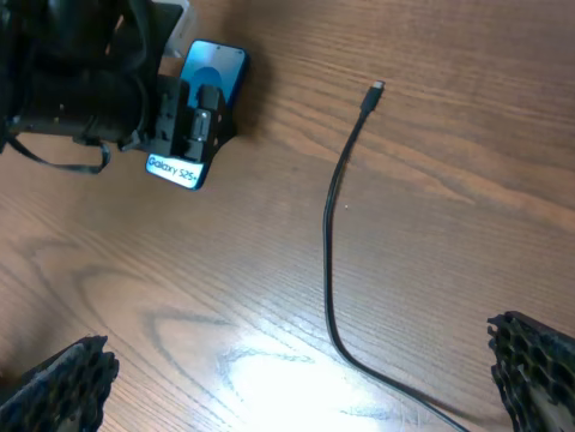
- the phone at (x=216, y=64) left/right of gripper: Left
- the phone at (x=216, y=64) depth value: 0.408 meters
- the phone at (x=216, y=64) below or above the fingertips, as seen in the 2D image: Above
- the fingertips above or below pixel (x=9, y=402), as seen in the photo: Above
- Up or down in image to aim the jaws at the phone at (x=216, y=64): Up
